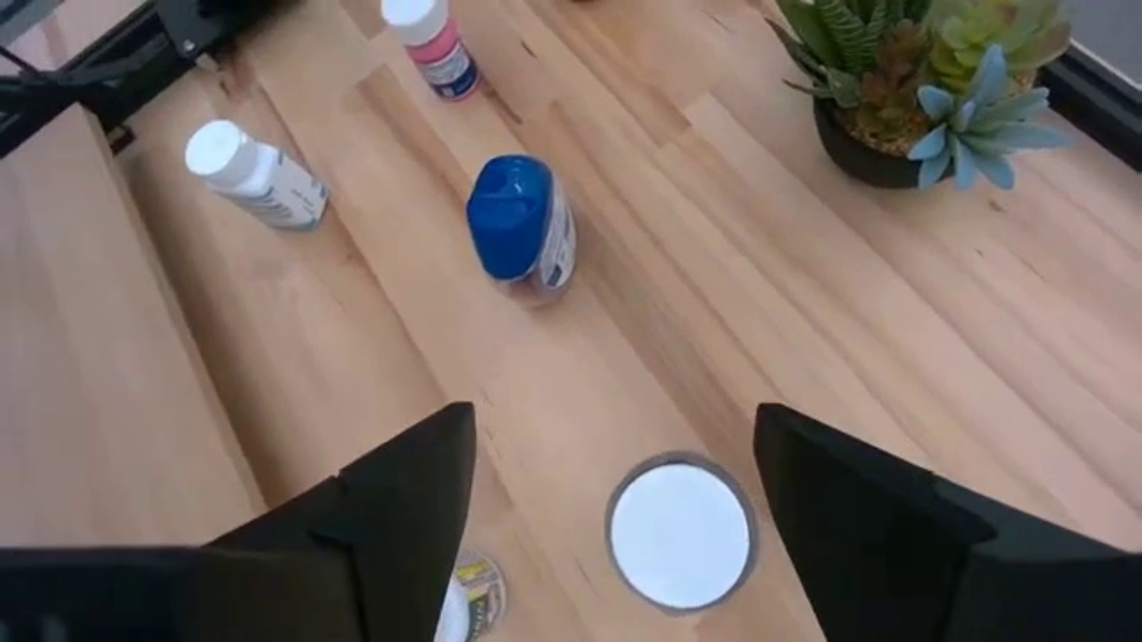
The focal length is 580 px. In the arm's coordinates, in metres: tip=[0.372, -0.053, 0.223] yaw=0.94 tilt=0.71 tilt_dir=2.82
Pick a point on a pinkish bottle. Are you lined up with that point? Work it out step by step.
Pinkish bottle: at (430, 41)
Going straight down, the gripper lands at: (675, 470)
Gap right in the image: about -0.144 m
Gap up in the image: about 0.275 m
Image right, in the arm's axes = (cos(yaw), sin(yaw)) = (cos(0.94), sin(0.94)) = (0.590, 0.808)
Image up, in the arm's axes = (-sin(yaw), cos(yaw)) = (-0.808, 0.590)
Move = gap right * image right + gap up * image up = -0.144 * (0.590, 0.808) + 0.275 * (-0.808, 0.590) = (-0.307, 0.046) m
New position = tip + move = (0.372, -0.053) + (-0.307, 0.046) = (0.065, -0.007) m
Length of the move = sqrt((-0.307)^2 + 0.046^2) = 0.310 m
Lined up (within 0.02 m)? 0.310 >= 0.02, so no
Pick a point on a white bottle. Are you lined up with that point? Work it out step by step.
White bottle: at (252, 170)
Going straight down, the gripper lands at: (675, 470)
Gap right in the image: about -0.258 m
Gap up in the image: about 0.192 m
Image right, in the arm's axes = (cos(yaw), sin(yaw)) = (cos(0.94), sin(0.94)) = (0.590, 0.808)
Image up, in the arm's axes = (-sin(yaw), cos(yaw)) = (-0.808, 0.590)
Move = gap right * image right + gap up * image up = -0.258 * (0.590, 0.808) + 0.192 * (-0.808, 0.590) = (-0.307, -0.095) m
New position = tip + move = (0.372, -0.053) + (-0.307, -0.095) = (0.065, -0.148) m
Length of the move = sqrt((-0.307)^2 + (-0.095)^2) = 0.321 m
Lined up (within 0.02 m)? 0.321 >= 0.02, so no
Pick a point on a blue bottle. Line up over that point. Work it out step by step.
Blue bottle: at (520, 220)
Going straight down, the gripper lands at: (675, 470)
Gap right in the image: about -0.071 m
Gap up in the image: about 0.123 m
Image right, in the arm's axes = (cos(yaw), sin(yaw)) = (cos(0.94), sin(0.94)) = (0.590, 0.808)
Image up, in the arm's axes = (-sin(yaw), cos(yaw)) = (-0.808, 0.590)
Move = gap right * image right + gap up * image up = -0.071 * (0.590, 0.808) + 0.123 * (-0.808, 0.590) = (-0.141, 0.015) m
New position = tip + move = (0.372, -0.053) + (-0.141, 0.015) = (0.231, -0.038) m
Length of the move = sqrt((-0.141)^2 + 0.015^2) = 0.142 m
Lined up to begin with (within 0.02 m)? 0.142 >= 0.02, so no
